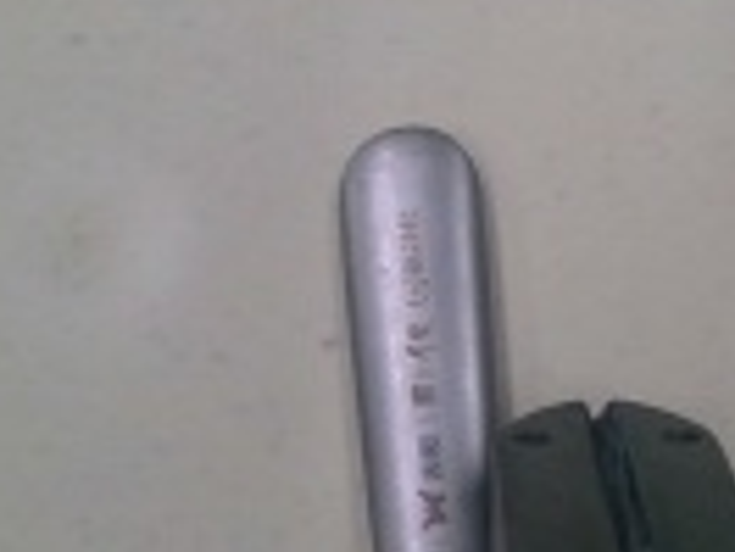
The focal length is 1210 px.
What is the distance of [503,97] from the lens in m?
0.123

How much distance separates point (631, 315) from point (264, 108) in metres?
0.042

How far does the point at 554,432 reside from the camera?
0.301ft

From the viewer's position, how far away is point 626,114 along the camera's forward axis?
0.121 metres

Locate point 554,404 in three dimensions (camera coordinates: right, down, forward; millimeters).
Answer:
(16, 11, 102)

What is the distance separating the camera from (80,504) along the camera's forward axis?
0.389 ft

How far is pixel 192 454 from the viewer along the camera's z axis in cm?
11.8

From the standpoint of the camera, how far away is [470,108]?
0.405 feet

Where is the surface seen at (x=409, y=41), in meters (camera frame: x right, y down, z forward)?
(0.005, -0.023, 0.126)

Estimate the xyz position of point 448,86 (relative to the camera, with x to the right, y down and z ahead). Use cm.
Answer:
(0.8, -1.9, 12.4)

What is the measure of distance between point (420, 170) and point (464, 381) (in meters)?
0.029

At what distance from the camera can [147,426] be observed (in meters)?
0.120

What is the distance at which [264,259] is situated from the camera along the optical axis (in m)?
0.122

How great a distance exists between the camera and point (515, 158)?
121 mm

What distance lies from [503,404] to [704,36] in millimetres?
46

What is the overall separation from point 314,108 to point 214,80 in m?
0.011

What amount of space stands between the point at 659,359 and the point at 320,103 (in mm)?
43

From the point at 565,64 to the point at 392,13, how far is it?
1.8 cm
